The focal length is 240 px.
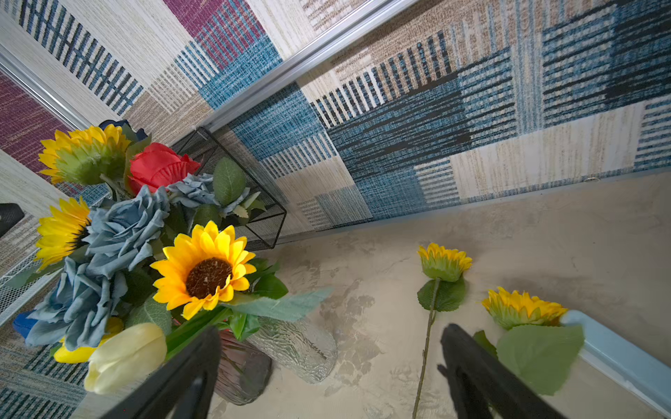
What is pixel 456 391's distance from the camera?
0.09 m

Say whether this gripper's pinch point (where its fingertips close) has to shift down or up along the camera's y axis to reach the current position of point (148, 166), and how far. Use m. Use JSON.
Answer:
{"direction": "up", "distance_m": 0.098}

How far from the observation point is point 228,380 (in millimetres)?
413

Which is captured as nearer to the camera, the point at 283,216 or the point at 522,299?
the point at 522,299

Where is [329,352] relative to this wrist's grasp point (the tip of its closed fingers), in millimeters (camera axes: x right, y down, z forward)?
(-5, 189, 321)

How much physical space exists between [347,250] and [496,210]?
32.5 cm

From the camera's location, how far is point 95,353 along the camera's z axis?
0.504 feet

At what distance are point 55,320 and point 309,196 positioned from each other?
49.0 centimetres

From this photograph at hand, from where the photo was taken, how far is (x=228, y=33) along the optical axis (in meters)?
0.42

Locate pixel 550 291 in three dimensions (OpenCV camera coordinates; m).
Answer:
(0.309, 0.111, 0.332)

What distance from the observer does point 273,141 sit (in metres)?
0.56

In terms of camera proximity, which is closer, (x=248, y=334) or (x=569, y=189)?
(x=248, y=334)

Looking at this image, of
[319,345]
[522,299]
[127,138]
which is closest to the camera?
[522,299]

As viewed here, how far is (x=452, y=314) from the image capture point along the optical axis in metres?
0.38

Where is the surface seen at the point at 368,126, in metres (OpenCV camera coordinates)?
(0.073, -0.152, 0.476)

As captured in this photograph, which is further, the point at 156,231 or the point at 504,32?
the point at 504,32

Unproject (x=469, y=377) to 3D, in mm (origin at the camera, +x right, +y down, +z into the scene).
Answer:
(46, 53, 79)

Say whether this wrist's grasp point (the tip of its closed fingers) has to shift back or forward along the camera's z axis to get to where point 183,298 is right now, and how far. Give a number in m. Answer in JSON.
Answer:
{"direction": "forward", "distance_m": 0.081}

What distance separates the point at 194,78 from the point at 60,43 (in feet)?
1.00

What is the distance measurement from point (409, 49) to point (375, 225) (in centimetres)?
35.5

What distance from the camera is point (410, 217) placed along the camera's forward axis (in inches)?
21.88

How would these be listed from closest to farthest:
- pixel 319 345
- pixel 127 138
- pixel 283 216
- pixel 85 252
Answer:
pixel 85 252
pixel 127 138
pixel 319 345
pixel 283 216

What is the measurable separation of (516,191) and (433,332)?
31.9 cm

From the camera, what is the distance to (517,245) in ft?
1.29

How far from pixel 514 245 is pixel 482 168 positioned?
14.9cm

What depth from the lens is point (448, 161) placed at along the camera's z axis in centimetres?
47.6

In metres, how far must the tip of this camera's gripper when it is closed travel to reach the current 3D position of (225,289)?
0.12
